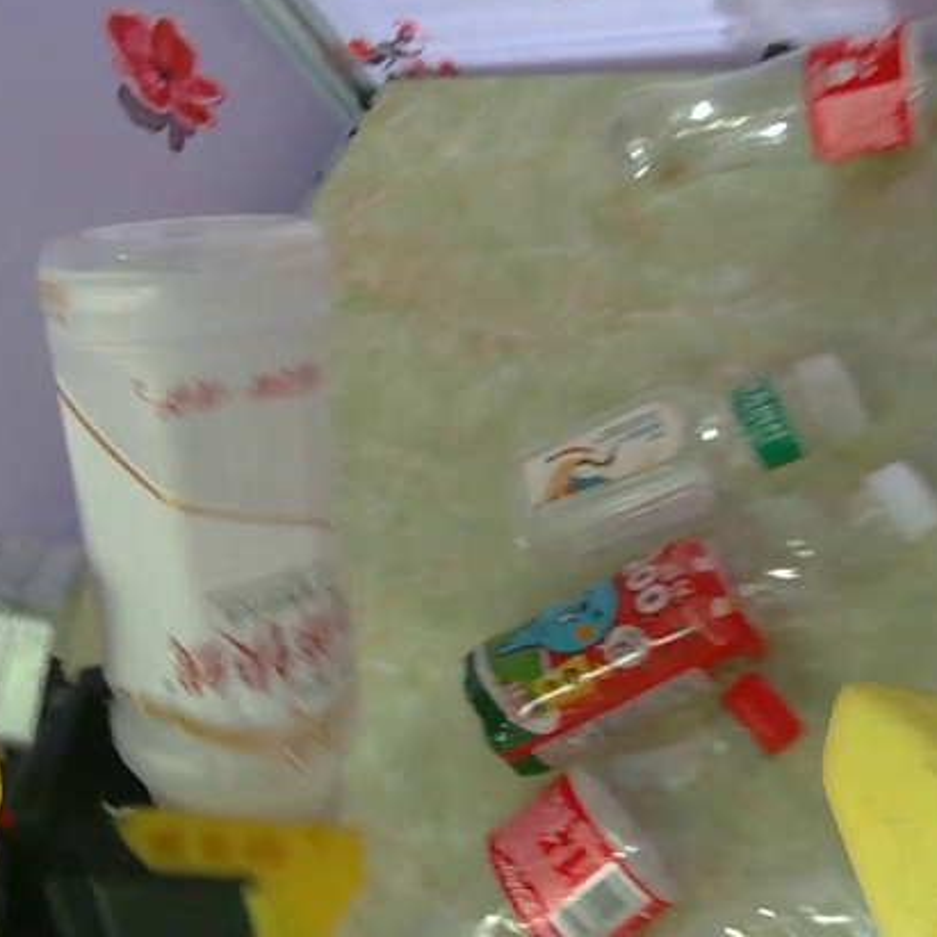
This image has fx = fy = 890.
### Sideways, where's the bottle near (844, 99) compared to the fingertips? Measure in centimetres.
22.3 centimetres to the right

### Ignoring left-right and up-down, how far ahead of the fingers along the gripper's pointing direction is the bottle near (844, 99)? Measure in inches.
15.3 inches

